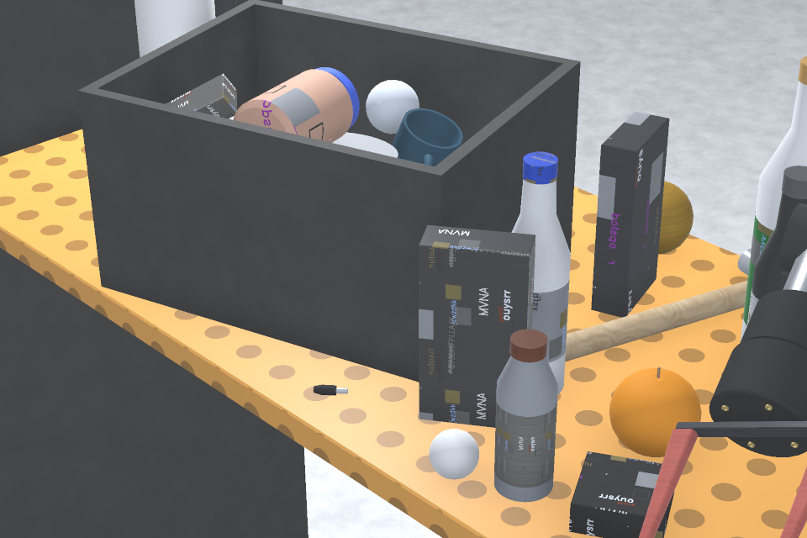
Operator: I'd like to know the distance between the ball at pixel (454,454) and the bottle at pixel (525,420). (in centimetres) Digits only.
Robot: 8
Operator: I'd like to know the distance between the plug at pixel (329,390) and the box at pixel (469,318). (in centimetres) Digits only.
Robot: 17
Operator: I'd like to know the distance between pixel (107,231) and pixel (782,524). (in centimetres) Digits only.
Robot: 73
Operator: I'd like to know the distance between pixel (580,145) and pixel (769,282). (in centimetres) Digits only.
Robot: 269
